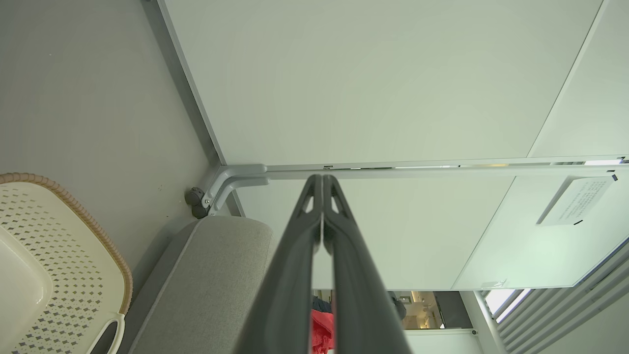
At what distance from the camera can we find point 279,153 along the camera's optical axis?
2.971 ft

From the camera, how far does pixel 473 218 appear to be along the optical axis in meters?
1.072

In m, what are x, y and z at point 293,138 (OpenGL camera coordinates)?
(-0.078, 0.108, -0.863)

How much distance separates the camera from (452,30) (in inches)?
24.29

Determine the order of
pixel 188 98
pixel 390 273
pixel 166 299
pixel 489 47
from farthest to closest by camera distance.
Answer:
pixel 390 273
pixel 188 98
pixel 489 47
pixel 166 299

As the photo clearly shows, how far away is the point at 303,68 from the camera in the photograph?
70.6cm

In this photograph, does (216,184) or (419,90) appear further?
(216,184)

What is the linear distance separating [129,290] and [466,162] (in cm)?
103.2

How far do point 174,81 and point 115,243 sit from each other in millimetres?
505

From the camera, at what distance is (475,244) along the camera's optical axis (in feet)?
3.899

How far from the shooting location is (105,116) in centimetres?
53.1

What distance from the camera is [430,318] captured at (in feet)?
13.239

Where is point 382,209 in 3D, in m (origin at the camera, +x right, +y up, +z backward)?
(0.298, -0.177, -1.064)

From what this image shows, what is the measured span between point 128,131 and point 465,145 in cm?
102.5

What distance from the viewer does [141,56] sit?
0.634 meters

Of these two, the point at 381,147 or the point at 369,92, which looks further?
the point at 381,147

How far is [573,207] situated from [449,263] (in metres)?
0.605

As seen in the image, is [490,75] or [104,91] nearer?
[104,91]

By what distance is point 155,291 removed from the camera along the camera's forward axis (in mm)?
535

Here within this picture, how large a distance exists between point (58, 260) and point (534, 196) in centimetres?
147.6

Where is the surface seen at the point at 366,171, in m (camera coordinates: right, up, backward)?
(0.202, -0.010, -0.941)

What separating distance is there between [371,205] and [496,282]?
1.059m

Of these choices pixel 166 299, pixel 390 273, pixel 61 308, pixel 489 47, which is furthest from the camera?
pixel 390 273
